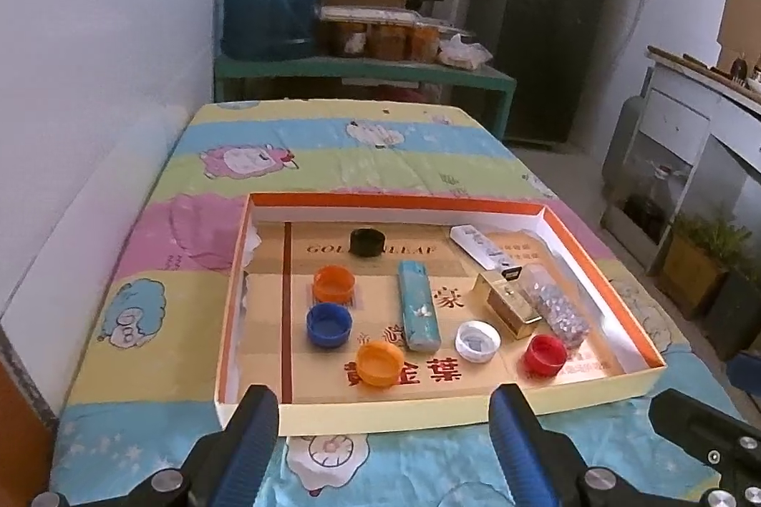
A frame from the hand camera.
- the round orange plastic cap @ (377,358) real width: 29 millimetres
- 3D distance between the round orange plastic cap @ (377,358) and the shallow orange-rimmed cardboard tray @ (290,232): 167 millimetres
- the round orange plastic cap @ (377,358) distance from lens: 280 millimetres
